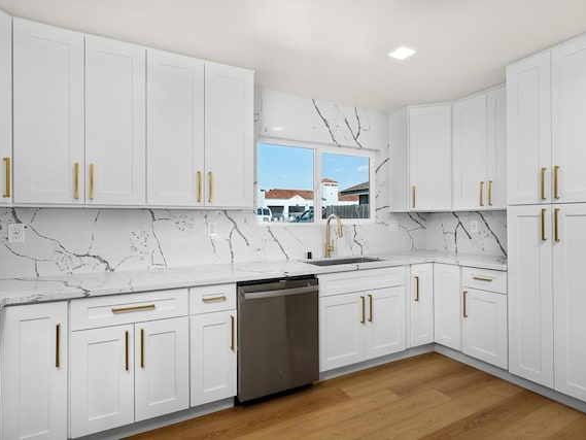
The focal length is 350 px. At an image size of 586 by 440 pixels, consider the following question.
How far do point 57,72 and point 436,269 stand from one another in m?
3.28

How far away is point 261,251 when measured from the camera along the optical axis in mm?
3142

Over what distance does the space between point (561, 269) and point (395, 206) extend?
1681 mm

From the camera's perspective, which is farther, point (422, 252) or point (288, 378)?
point (422, 252)

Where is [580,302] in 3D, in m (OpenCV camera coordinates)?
(1.86, 0.53, 2.20)

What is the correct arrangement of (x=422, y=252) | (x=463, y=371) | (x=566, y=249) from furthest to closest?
(x=422, y=252) > (x=463, y=371) > (x=566, y=249)

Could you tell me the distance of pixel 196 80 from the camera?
2523mm

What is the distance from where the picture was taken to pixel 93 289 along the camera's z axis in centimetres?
198

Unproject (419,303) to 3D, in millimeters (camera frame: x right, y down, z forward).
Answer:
(1190, 782, 3229)

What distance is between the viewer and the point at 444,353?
10.8 feet

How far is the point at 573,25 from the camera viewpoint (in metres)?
2.08

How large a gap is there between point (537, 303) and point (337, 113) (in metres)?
2.39

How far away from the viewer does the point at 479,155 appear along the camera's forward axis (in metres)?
3.14

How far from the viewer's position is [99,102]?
2.25 meters

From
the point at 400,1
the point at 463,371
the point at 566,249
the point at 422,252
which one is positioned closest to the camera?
the point at 400,1

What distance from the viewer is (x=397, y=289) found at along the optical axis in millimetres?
3092

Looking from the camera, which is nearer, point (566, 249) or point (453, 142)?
point (566, 249)

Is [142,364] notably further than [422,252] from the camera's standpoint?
No

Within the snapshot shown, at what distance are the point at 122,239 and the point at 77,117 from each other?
35.0 inches

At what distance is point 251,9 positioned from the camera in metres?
1.98

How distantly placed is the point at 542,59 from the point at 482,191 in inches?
44.2

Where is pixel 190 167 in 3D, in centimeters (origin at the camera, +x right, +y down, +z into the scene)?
(-73, -37, 250)

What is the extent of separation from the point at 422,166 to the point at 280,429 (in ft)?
8.84
